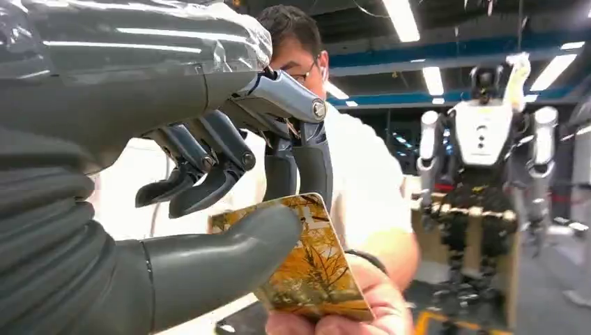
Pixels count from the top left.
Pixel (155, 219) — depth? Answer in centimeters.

51.4 centimeters

